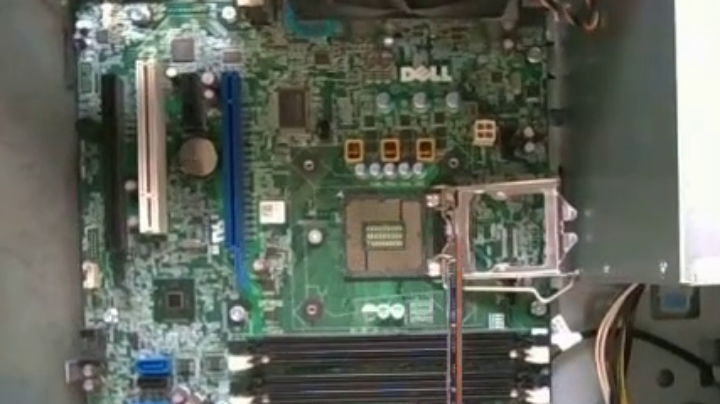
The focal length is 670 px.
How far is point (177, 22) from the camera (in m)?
0.343
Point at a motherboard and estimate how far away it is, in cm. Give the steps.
Pixel: (282, 167)
Edges: (82, 220), (559, 229)
Size in the image = √((559 - 82)² + (229 - 220)²) = 477 px
Actual size ≈ 24.5 cm
Distance from the camera = focal length · actual size / size in the image = 670 · 24.5 / 477 = 34.4 cm
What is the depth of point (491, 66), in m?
0.346
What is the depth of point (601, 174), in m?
0.287
